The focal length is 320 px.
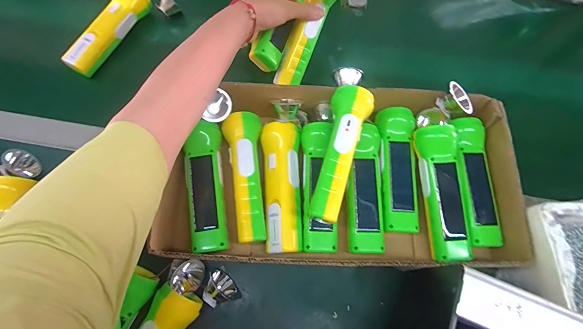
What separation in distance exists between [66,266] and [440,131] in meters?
0.391

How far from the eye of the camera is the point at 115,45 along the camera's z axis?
514 mm

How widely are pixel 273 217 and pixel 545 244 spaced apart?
290mm

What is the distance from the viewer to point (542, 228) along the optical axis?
13.10 inches

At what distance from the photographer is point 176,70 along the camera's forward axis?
0.323m

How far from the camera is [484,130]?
1.356 feet

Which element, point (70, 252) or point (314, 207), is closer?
point (70, 252)

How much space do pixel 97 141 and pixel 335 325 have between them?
1.056 feet

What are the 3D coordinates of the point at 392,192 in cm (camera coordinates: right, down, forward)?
(12.6, 3.6, 39.9)

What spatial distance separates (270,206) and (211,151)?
0.102 m

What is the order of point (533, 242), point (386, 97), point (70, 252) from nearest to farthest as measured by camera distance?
1. point (70, 252)
2. point (533, 242)
3. point (386, 97)

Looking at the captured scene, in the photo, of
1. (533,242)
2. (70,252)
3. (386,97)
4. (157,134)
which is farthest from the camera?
(386,97)

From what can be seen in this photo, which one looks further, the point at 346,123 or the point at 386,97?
the point at 386,97

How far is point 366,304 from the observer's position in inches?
15.05

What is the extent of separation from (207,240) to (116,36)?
1.202 feet

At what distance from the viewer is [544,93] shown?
2.466ft

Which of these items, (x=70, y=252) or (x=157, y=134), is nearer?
(x=70, y=252)

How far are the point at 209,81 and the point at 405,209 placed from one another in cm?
27.6

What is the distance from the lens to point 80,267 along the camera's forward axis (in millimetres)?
204

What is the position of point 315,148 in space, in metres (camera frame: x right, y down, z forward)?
(0.031, -0.021, 0.410)

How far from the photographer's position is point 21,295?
17.4 cm

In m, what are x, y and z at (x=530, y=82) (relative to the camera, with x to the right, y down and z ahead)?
(0.582, -0.201, 0.777)

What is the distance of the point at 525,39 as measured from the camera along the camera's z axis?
77.6cm
